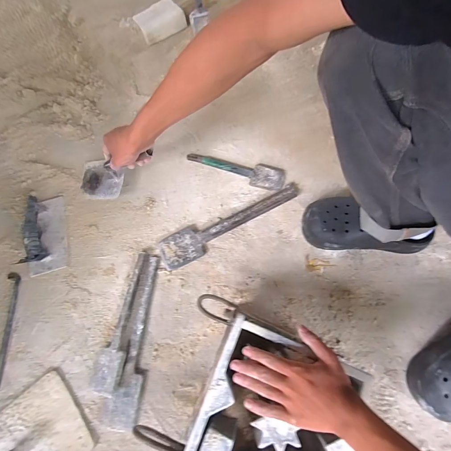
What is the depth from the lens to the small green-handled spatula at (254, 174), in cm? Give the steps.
Edges: (186, 157), (285, 182)
True size across the line of sight ≈ 25.1 cm
Size in the image = √((285 - 186)² + (182 - 157)²) = 102 px
Focal length ≈ 260 px
Distance from the camera = focal length · true size / size in the image = 260 · 25.1 / 102 = 64.0 cm
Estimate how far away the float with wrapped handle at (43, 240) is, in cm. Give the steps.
Edges: (33, 196), (33, 276)
True size across the line of sight ≈ 18.1 cm
Size in the image = 276 - 196 = 80 px
Distance from the camera = focal length · true size / size in the image = 260 · 18.1 / 80 = 58.8 cm
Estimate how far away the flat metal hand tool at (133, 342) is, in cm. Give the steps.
Edges: (153, 255), (117, 430)
True size across the line of sight ≈ 36.7 cm
Size in the image = √((153 - 117)² + (430 - 255)²) = 179 px
Distance from the camera = focal length · true size / size in the image = 260 · 36.7 / 179 = 53.3 cm
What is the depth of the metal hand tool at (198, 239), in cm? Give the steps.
Edges: (160, 258), (299, 189)
True size across the line of sight ≈ 35.8 cm
Size in the image = √((299 - 160)² + (258 - 189)²) = 155 px
Distance from the camera = focal length · true size / size in the image = 260 · 35.8 / 155 = 60.1 cm
